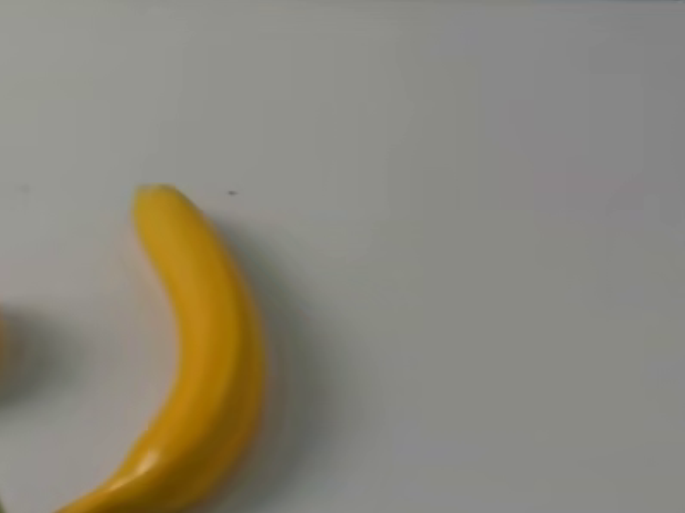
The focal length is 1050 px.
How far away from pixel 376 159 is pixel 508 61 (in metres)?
0.11

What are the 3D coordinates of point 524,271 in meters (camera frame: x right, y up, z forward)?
(0.085, -0.007, 0.495)

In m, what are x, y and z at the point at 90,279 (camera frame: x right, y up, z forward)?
(-0.120, -0.011, 0.496)

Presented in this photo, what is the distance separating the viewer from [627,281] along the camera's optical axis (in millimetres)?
490

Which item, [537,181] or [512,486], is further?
[537,181]

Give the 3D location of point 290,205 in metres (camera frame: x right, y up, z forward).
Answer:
(-0.026, 0.026, 0.527)

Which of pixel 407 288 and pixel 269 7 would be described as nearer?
pixel 407 288

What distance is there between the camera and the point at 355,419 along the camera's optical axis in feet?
1.44

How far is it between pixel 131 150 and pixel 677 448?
0.31 meters

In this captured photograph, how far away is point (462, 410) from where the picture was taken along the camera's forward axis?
442 mm

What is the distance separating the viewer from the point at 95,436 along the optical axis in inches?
17.19

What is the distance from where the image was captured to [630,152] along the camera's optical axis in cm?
54.9

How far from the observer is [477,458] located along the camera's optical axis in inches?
16.81

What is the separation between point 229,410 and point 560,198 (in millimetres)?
212

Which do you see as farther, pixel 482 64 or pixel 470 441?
pixel 482 64

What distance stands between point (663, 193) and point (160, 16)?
0.31 m

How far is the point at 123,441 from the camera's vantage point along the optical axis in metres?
0.43

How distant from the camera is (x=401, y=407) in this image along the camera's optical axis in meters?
0.44

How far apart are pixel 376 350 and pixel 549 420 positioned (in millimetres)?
81

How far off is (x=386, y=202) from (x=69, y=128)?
7.13 inches

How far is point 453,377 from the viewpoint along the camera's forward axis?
454 mm
